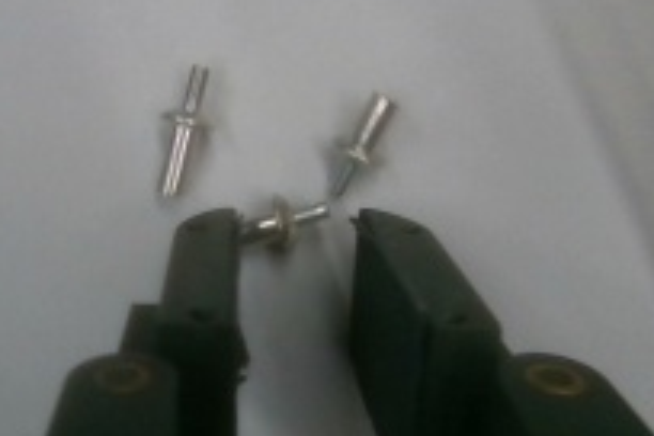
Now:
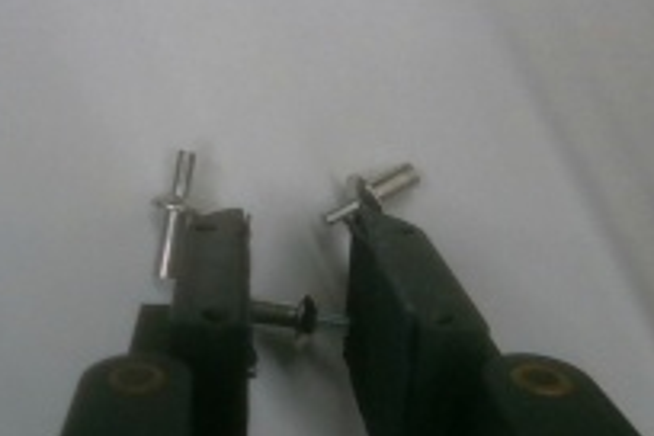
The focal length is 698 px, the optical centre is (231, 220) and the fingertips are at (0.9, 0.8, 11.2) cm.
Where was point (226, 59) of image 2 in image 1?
out of view
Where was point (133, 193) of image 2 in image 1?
[140, 111]
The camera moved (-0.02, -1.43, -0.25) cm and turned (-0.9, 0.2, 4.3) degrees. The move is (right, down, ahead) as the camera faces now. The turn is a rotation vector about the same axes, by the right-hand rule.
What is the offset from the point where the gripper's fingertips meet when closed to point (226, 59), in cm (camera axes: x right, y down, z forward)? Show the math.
Same point in image 1: out of view, so can't triangulate
Depth ~ 12.0 cm
Right of the camera = (x - centre x) * depth / focal length = (226 - 231) * 12.0 / 698 = -0.1 cm
Down from the camera = (y - centre y) * depth / focal length = (59 - 220) * 12.0 / 698 = -2.8 cm
Offset = (right, down, depth) - fingertips = (-0.1, -2.8, 12.0) - (0.9, 0.8, 11.2) = (-1.0, -3.6, 0.8) cm
Between the fingers? no
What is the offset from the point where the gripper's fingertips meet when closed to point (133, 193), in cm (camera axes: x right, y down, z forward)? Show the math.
Same point in image 1: (140, 111)
Lens distortion: small
With the camera's turn undone = (140, 111) rotated by (0.9, -0.2, -4.3) degrees = (129, 107)
Shift in y = 107 - 193 = -86 px
Pixels from centre = 107 - 220 = -113 px
Depth = (focal length * move down - pixels from centre * move ahead) / shift = (698 * (-1.43) - (-113) * (-0.25)) / (-86) = (-998.14 - 28.25) / (-86) = -1026.39 / (-86) = 11.9 cm
Right of the camera = (x - centre x) * depth / focal length = (133 - 231) * 11.9 / 698 = -1.7 cm
Down from the camera = (y - centre y) * depth / focal length = (193 - 220) * 11.9 / 698 = -0.5 cm
Offset = (right, down, depth) - fingertips = (-1.7, -0.5, 11.9) - (0.9, 0.8, 11.2) = (-2.6, -1.3, 0.7) cm
Between the fingers? maybe
